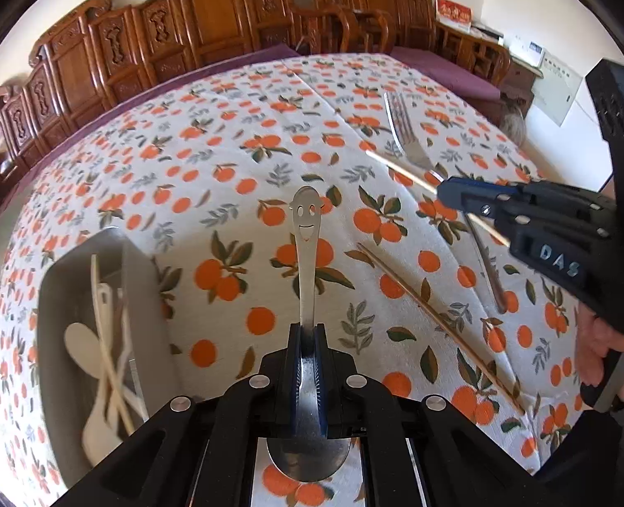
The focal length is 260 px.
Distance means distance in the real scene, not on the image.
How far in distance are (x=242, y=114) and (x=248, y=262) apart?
0.832 ft

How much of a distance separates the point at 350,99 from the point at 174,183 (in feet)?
0.93

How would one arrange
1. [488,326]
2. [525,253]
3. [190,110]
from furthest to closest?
[190,110] > [488,326] > [525,253]

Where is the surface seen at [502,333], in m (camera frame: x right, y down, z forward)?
(0.160, 0.064, 0.162)

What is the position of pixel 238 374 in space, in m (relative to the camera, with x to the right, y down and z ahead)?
(-0.050, 0.082, 0.155)

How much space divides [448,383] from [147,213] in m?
0.32

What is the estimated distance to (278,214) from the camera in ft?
0.73

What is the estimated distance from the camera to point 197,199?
0.781 ft

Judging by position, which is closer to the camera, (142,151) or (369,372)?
(369,372)

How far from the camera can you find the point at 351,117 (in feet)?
1.02

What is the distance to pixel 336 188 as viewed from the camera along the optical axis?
239 mm

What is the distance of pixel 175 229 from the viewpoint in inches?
8.63

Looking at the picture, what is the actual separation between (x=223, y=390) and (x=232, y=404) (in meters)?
0.10

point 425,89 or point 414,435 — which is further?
point 425,89

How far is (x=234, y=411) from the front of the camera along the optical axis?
0.202ft

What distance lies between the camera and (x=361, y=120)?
0.31m

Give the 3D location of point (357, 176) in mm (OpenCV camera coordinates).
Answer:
(46, -78, 248)

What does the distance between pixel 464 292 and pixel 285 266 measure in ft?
0.49

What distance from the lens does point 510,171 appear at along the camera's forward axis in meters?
0.27

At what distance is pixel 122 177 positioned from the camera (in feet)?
0.90

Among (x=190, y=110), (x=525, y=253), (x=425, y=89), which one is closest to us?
(x=525, y=253)

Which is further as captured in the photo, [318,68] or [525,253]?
[318,68]

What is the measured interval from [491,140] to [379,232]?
30.3 cm
